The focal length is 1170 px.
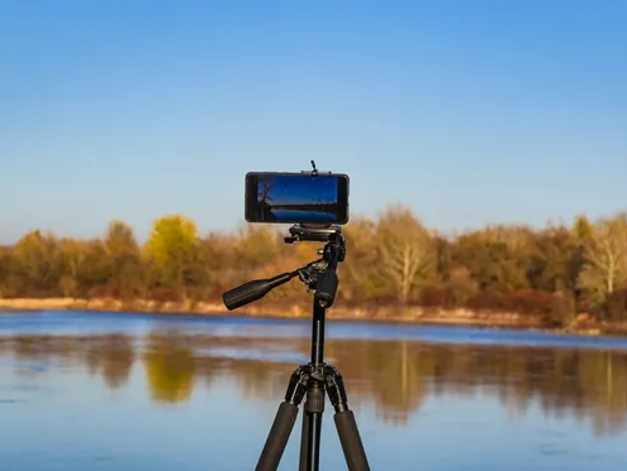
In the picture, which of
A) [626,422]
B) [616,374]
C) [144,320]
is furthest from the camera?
[144,320]

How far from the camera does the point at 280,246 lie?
137 feet

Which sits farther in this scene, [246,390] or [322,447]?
[246,390]

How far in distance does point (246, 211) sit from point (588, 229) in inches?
1551

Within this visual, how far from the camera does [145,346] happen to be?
53.8 ft

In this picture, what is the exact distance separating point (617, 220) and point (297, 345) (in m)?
21.4

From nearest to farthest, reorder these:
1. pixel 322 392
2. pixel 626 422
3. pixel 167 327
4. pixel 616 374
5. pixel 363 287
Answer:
pixel 322 392
pixel 626 422
pixel 616 374
pixel 167 327
pixel 363 287

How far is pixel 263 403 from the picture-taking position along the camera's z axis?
9204mm

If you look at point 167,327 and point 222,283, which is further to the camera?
point 222,283

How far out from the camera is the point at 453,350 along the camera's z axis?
17.5 metres

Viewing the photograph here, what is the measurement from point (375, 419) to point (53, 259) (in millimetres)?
33960

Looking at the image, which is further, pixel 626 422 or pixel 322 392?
pixel 626 422

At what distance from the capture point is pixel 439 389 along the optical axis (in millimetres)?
10840

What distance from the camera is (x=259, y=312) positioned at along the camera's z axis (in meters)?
32.6

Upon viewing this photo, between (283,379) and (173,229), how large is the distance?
33006 mm

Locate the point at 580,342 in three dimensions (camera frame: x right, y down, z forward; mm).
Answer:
(4974, 1995, 21665)

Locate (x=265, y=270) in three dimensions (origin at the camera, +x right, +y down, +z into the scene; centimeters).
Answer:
(-157, 115, 3822)

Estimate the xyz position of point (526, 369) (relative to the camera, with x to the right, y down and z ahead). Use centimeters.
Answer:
(252, 158, 1376)

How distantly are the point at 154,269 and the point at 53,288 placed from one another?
3.59 meters

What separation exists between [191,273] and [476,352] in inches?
898

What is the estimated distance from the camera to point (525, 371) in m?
13.3

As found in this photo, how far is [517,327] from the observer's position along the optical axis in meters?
28.4

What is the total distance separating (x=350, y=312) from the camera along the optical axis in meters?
33.6
